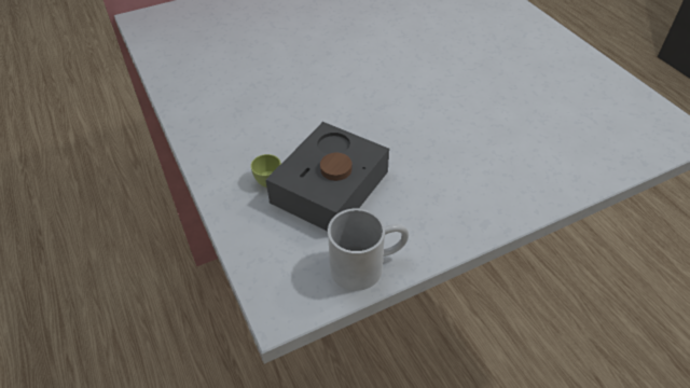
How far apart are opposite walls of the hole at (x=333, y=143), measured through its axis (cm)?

5.0 cm.

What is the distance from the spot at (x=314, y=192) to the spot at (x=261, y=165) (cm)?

12.8 cm.

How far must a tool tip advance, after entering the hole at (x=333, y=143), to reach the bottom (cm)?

0.7 cm.

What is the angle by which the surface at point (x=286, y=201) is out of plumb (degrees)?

0 deg.

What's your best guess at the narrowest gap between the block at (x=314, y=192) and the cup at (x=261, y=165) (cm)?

0.6 cm.

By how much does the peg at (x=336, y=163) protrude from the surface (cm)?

1.2 cm.

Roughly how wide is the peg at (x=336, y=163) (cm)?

4.6 cm.

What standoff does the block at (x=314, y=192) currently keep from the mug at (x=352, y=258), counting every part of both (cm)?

2.5 cm.

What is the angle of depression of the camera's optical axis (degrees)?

48 deg.

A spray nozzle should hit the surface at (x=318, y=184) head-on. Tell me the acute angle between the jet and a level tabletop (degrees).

90 deg.

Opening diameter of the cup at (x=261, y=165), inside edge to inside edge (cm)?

4.3 cm.

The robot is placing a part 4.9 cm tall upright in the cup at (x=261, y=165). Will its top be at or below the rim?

No.

